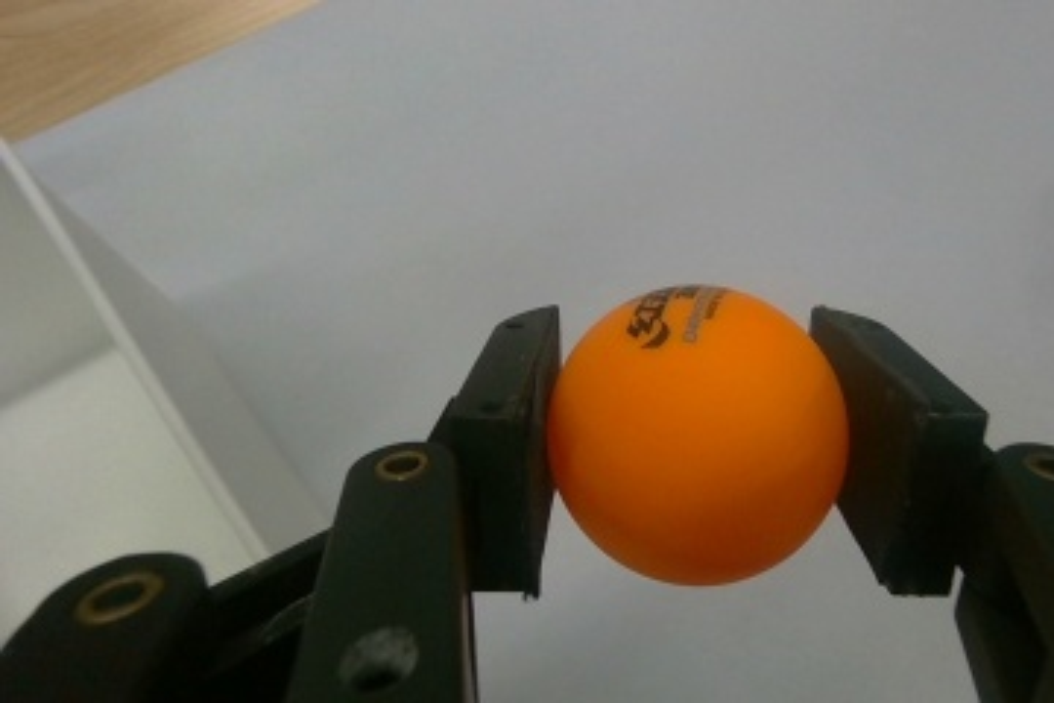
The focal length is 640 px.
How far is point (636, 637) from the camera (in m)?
0.220
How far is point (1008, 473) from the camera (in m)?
0.069
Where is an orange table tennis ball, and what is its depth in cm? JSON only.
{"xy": [701, 429], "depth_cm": 7.6}
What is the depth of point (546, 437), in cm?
8.8
